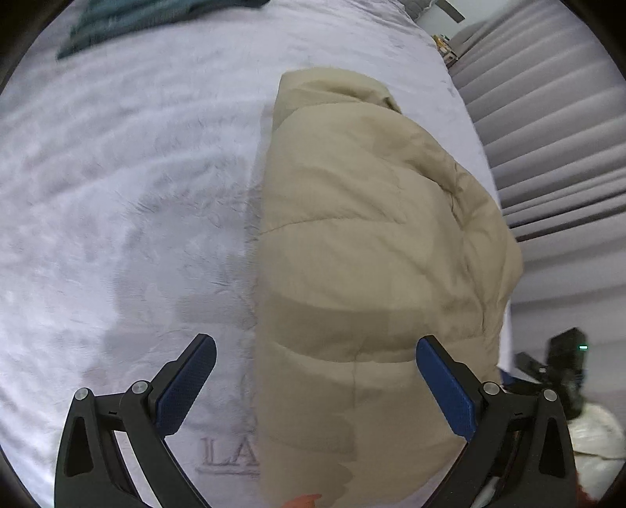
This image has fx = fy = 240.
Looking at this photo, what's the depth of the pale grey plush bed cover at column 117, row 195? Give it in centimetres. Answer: 17 centimeters
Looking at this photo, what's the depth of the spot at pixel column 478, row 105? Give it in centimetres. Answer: 74 centimeters
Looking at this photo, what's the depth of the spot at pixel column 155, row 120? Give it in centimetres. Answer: 20 centimeters
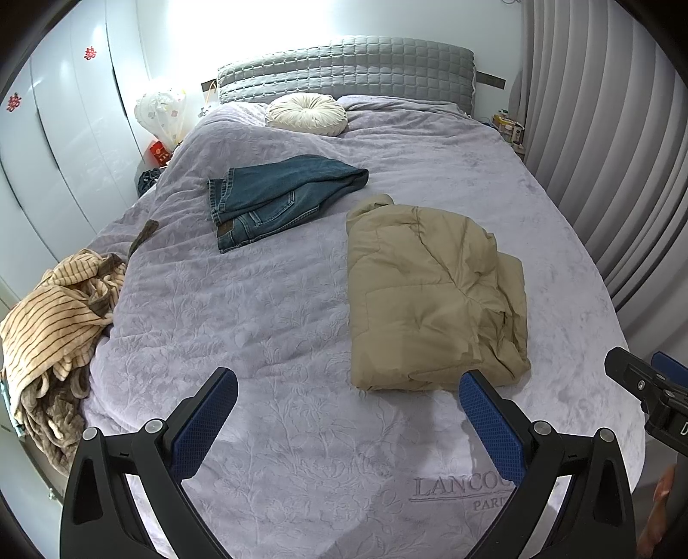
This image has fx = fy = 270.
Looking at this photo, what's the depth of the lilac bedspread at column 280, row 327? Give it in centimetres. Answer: 47 centimeters
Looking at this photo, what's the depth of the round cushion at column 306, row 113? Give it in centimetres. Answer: 93 centimeters
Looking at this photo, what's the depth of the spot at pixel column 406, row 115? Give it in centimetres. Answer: 103 centimeters
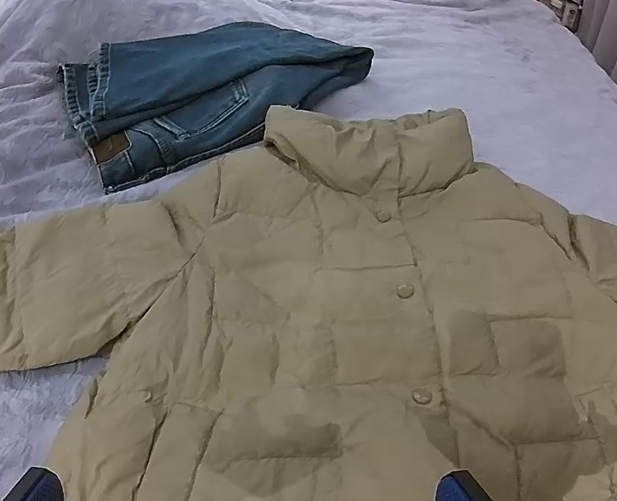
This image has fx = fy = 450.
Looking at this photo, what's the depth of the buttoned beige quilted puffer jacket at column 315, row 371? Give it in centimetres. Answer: 33 centimeters
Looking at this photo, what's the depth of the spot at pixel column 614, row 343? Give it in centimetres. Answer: 35 centimeters
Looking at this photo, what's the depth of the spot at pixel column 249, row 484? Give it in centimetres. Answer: 25 centimeters
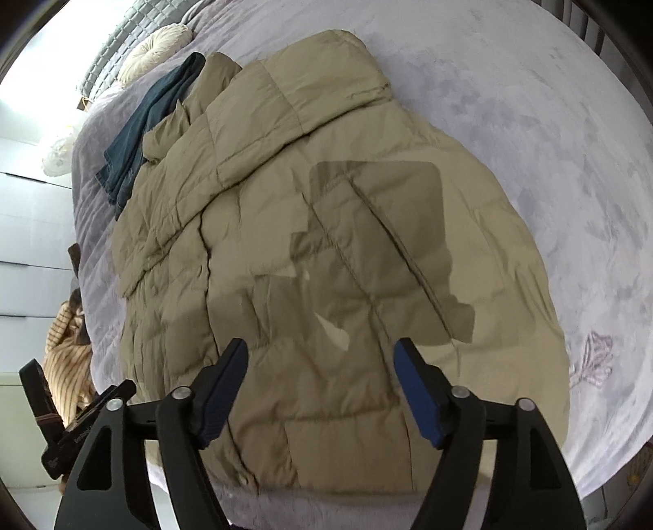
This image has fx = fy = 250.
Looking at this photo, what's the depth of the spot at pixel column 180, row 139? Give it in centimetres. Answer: 27 centimeters
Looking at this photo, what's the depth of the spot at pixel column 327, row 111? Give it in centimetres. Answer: 18 centimeters
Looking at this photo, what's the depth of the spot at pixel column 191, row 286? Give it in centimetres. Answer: 25 centimeters
